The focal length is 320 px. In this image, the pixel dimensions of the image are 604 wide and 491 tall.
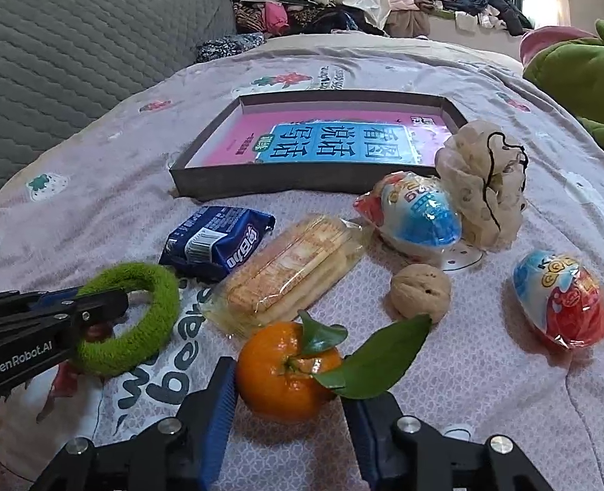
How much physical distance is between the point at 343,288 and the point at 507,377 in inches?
4.12

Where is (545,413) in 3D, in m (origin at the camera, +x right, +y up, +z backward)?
(0.124, -0.078, -0.107)

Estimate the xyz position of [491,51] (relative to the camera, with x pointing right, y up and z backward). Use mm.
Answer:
(1614, 1725, -1996)

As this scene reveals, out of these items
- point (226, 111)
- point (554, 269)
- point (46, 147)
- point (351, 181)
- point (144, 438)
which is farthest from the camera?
point (46, 147)

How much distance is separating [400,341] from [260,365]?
4.6 cm

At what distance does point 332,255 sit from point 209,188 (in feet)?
0.518

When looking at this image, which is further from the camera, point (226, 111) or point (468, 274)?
point (226, 111)

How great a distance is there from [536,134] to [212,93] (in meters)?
0.568

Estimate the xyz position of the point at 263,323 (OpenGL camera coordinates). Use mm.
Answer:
(-18, -37, -147)

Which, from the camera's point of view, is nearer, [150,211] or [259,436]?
[259,436]

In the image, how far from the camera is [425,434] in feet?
0.216

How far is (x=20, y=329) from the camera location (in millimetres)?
88

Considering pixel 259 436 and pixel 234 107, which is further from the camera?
pixel 234 107

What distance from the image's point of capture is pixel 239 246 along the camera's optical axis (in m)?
0.208

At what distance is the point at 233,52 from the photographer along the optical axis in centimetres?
111.9

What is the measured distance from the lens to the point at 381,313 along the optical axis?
16.4 cm

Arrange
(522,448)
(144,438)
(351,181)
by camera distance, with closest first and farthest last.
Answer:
1. (144,438)
2. (522,448)
3. (351,181)

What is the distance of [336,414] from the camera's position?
12.0 cm

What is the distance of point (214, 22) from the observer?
1.222 metres

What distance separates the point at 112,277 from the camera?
176mm

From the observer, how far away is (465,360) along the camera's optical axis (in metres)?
0.137

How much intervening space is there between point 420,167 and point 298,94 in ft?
0.862

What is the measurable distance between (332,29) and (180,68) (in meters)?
1.039
